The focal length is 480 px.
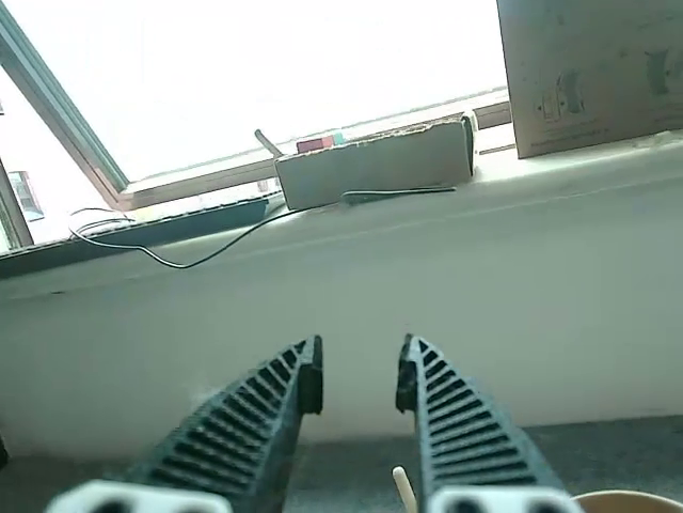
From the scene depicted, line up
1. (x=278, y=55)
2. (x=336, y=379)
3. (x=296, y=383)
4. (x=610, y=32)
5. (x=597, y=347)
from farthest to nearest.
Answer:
(x=278, y=55) → (x=336, y=379) → (x=597, y=347) → (x=610, y=32) → (x=296, y=383)

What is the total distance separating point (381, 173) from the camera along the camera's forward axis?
0.437 m

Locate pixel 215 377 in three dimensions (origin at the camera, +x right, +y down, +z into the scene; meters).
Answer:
(-0.167, 0.145, 0.580)

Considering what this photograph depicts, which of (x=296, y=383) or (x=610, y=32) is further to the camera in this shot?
(x=610, y=32)

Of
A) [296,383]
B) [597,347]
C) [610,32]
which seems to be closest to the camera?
[296,383]

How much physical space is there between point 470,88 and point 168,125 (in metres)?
0.534

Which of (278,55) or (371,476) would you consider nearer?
(371,476)

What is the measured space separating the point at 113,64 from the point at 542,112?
706 millimetres

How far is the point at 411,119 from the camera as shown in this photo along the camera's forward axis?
796 millimetres

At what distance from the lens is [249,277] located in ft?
1.701

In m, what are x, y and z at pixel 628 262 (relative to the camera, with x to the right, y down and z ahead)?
(0.244, 0.005, 0.430)

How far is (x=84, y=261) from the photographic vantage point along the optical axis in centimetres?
52.5

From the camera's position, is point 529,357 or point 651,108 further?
point 529,357

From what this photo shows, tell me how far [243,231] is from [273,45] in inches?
17.16

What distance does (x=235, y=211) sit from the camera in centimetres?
49.2

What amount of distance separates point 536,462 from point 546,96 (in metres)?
0.436

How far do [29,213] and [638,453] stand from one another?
0.903 m

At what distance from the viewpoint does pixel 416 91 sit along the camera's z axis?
790mm

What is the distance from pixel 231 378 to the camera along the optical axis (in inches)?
22.65

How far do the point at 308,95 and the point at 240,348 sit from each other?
0.464 meters

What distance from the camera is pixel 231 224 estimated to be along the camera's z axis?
1.629ft

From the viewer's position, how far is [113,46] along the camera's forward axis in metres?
0.793

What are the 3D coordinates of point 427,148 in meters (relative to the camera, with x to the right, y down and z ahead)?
(0.063, -0.094, 0.416)
